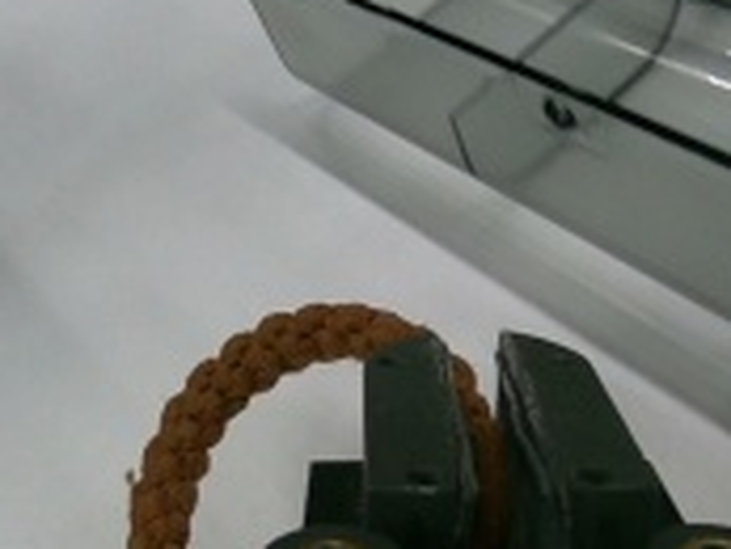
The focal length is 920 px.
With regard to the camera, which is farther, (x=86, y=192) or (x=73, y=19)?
(x=73, y=19)

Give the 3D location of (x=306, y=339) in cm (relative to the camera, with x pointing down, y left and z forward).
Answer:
(0.8, 0.7, 10.5)

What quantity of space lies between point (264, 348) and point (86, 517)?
0.252 feet

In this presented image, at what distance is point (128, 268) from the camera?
20.4 cm

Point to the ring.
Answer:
[200, 424]

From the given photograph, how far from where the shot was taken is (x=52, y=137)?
248 millimetres

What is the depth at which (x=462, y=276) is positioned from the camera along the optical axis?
0.559ft

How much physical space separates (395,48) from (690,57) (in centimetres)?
6.4

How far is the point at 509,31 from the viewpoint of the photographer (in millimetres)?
209

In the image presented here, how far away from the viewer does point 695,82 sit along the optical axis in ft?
0.585

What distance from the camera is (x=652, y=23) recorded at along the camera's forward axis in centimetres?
18.5

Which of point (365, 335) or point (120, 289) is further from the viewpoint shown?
point (120, 289)

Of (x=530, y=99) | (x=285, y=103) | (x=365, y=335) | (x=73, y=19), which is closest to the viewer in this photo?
(x=365, y=335)

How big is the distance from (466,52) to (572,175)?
2.4 centimetres

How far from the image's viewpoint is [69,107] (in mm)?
254

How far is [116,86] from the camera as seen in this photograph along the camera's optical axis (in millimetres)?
254

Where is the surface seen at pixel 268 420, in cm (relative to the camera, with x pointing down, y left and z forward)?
(2.6, 1.7, 16.4)

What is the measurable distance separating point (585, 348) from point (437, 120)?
0.048 metres
